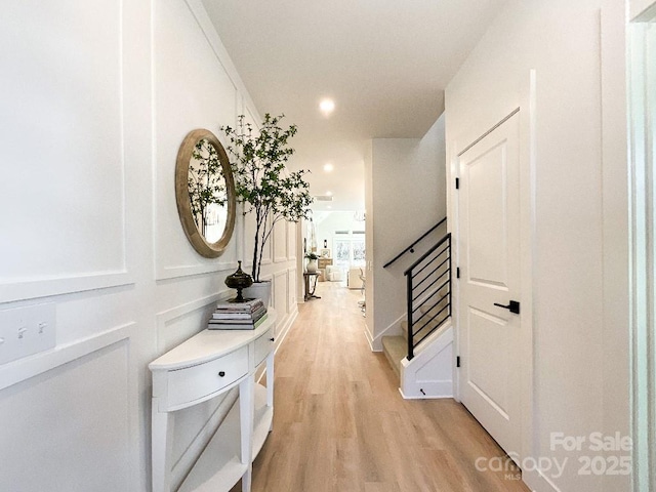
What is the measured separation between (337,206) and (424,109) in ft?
22.3

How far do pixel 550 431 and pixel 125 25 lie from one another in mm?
2496

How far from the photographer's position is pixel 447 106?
2633 mm

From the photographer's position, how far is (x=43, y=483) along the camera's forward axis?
0.77m

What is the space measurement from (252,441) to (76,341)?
3.40 ft

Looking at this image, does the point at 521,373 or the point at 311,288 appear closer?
the point at 521,373

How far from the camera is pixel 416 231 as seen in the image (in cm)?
384

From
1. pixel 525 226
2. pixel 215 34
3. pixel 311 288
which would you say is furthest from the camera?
pixel 311 288

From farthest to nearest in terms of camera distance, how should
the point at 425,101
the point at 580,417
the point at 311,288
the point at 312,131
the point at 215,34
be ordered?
1. the point at 311,288
2. the point at 312,131
3. the point at 425,101
4. the point at 215,34
5. the point at 580,417

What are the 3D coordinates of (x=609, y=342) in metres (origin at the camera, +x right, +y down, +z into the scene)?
(1.04, 0.36, 1.10)

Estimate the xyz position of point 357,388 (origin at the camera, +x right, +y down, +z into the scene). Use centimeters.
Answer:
(26, 128, 267)

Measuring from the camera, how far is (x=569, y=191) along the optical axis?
4.27 feet

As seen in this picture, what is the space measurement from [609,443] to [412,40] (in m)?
2.38

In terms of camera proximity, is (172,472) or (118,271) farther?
(172,472)

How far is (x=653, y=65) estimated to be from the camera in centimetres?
100

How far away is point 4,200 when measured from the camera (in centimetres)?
68

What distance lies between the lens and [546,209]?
1.44 metres

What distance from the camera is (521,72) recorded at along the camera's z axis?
1.61 meters

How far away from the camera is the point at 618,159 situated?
3.48ft

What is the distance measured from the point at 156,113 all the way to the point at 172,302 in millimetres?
841

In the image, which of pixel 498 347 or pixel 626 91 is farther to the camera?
pixel 498 347

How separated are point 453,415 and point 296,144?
3396 millimetres

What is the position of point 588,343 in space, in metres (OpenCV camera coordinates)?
(1.06, 0.40, 1.21)
